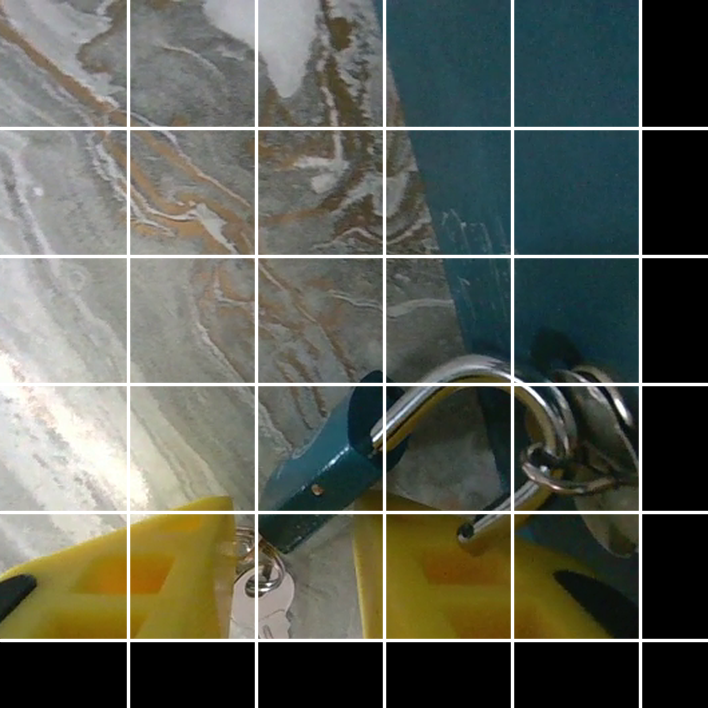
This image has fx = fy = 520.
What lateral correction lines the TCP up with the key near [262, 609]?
Something like 7 millimeters left.
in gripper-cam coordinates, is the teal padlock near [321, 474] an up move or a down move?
Up from the camera's view.
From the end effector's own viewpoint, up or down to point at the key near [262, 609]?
The gripper should go down.
